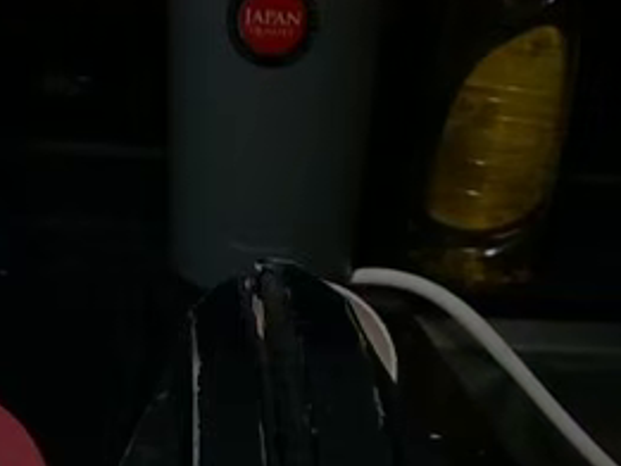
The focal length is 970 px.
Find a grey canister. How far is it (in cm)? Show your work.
Position in the image: (274, 65)
Opposite edges: (170, 70), (372, 70)
Size in pixels = 372 − 170 = 202 px
Physical size ≈ 10.9 cm
Distance from the camera = focal length × physical size ÷ size in pixels = 970 × 10.9 ÷ 202 = 52.3 cm
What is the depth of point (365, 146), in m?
0.536
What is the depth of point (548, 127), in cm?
58.4
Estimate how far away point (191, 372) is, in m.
0.087
